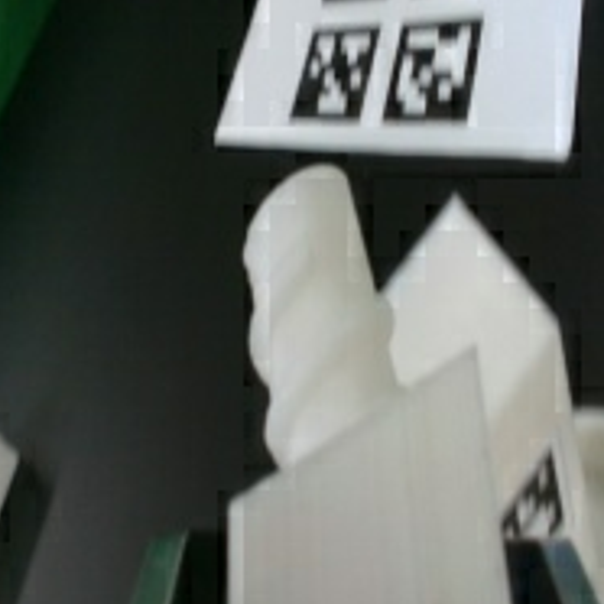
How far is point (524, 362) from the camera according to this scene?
118 mm

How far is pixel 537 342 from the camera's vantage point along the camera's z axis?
118 millimetres

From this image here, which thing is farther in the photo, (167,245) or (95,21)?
(95,21)

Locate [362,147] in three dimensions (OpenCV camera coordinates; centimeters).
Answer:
(3.4, -4.9, 28.9)

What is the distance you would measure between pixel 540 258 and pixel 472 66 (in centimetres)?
8.2

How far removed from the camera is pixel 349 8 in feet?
1.10

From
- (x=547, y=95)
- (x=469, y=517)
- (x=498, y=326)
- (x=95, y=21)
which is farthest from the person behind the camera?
(x=95, y=21)

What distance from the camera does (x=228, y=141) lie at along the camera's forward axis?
33.3 centimetres

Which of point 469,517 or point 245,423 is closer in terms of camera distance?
point 469,517

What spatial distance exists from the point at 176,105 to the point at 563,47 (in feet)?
0.82

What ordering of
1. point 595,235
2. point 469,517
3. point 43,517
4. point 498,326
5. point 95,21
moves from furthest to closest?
1. point 95,21
2. point 43,517
3. point 595,235
4. point 498,326
5. point 469,517

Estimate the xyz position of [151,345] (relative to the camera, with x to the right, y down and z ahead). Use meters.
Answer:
(-0.086, 0.014, 0.299)

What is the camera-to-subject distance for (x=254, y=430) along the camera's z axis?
25.4 centimetres

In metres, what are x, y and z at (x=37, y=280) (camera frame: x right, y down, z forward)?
(-0.179, -0.008, 0.358)

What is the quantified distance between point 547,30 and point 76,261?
0.30 m

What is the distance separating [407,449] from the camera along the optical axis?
0.231 feet

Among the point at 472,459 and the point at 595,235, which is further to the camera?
the point at 595,235

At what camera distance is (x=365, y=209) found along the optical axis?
10.77 inches

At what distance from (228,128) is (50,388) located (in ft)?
0.46

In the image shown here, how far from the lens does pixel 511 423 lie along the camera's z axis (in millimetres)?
119

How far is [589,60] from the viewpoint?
252mm

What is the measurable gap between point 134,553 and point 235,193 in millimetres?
129

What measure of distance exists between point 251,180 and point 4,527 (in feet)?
0.57
